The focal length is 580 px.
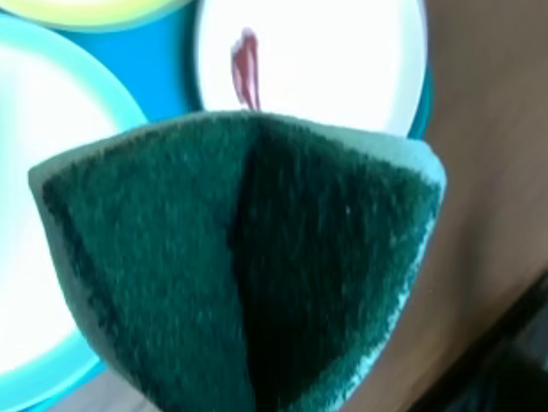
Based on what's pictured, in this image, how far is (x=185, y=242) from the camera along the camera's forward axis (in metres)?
0.07

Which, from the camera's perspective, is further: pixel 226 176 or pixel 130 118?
pixel 130 118

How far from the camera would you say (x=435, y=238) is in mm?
491

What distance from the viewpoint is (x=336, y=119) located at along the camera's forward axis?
1.289 ft

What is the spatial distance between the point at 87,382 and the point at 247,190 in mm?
285

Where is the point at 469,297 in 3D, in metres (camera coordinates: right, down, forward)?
(0.179, 0.085, 0.542)

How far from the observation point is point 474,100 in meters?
0.49

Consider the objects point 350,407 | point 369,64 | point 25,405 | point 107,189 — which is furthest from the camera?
point 350,407

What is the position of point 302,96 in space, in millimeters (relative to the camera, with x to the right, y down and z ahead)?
(18, -70, 370)

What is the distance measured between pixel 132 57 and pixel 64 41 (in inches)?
1.91

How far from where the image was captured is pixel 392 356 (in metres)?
0.48

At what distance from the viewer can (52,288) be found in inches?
11.54

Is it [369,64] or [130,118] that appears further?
[369,64]

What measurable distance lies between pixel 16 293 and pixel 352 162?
0.846 feet

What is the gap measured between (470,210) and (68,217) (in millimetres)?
491

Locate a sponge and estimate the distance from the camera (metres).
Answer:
(242, 277), 0.073 metres

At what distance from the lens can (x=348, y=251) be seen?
2.76 inches

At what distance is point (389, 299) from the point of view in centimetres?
7.1
